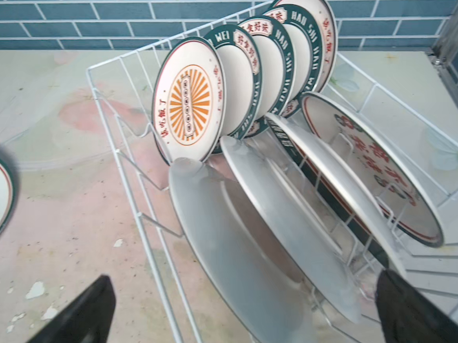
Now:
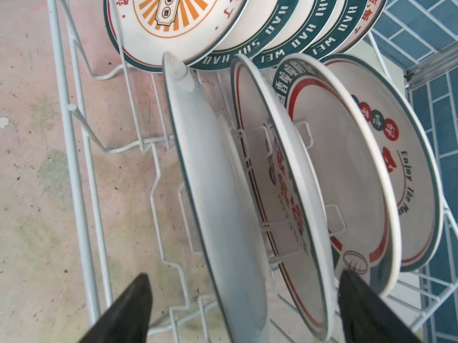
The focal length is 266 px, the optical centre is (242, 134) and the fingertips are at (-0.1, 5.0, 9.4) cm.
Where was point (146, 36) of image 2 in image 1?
[183, 148]
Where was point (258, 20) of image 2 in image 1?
[246, 100]
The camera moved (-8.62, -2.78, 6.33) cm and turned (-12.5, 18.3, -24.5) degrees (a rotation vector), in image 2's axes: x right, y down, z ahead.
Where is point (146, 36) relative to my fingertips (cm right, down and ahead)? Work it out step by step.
Match in image 1: (183, 148)
Lens distortion: small
With the camera's turn undone = (183, 148) rotated by (12.5, -18.3, 24.5) degrees = (96, 38)
Disparity in x = 96 - 146 = -50 px
Pixels from centre = 96 - 242 = -146 px
Depth = (focal length * move right - pixels from centre * move ahead) / disparity = (266 * (-8.62) - (-146) * 6.33) / (-50) = (-2292.92 - (-924.18)) / (-50) = -1368.74 / (-50) = 27.4 cm
Right of the camera ~ -9.9 cm
Down from the camera ~ -9.5 cm
Offset = (right, down, depth) - fingertips = (-9.9, -9.5, 27.4) - (-0.1, 5.0, 9.4) = (-9.8, -14.5, 18.0) cm
If I closed now, would that point be between the fingertips? no
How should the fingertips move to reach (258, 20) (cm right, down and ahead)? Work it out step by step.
Match in image 1: (246, 100)
Lens distortion: small
With the camera's turn undone = (246, 100) rotated by (12.5, -18.3, 24.5) degrees = (187, 23)
Disparity in x = 187 - 258 = -71 px
Pixels from centre = 187 - 242 = -55 px
Depth = (focal length * move right - pixels from centre * move ahead) / disparity = (266 * (-8.62) - (-55) * 6.33) / (-71) = (-2292.92 - (-348.15)) / (-71) = -1944.77 / (-71) = 27.4 cm
Right of the camera ~ 1.6 cm
Down from the camera ~ -11.0 cm
Offset = (right, down, depth) - fingertips = (1.6, -11.0, 27.4) - (-0.1, 5.0, 9.4) = (1.7, -16.0, 18.0) cm
If I closed now, would that point be between the fingertips? no
